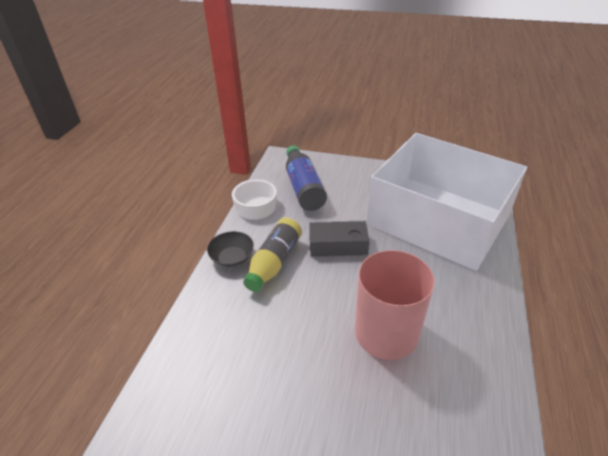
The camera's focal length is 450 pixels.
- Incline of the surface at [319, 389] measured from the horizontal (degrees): 0
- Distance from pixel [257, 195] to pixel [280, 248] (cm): 20.5
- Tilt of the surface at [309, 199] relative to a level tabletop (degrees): 90
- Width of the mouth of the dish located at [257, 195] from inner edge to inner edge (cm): 7.7
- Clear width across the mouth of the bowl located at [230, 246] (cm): 7.8
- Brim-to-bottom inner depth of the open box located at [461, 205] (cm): 10.6
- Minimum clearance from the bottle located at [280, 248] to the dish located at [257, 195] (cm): 5.4
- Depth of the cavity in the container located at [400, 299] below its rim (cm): 11.8
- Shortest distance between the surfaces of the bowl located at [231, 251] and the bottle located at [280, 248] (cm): 1.0
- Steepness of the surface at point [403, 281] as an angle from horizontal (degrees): 89
